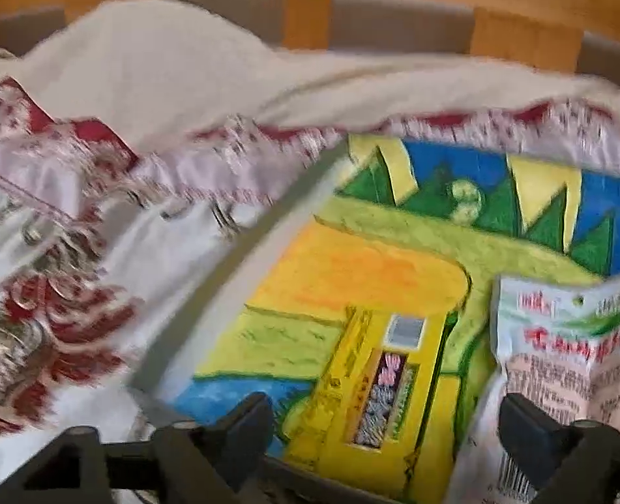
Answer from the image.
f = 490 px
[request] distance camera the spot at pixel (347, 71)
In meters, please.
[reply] 0.41m
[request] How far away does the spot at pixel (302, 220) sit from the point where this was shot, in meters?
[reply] 0.32m
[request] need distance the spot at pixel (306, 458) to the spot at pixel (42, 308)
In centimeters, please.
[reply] 18cm
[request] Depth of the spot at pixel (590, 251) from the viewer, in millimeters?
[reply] 265mm
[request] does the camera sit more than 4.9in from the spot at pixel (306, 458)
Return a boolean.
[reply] True
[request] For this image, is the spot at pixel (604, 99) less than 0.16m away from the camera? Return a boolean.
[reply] False
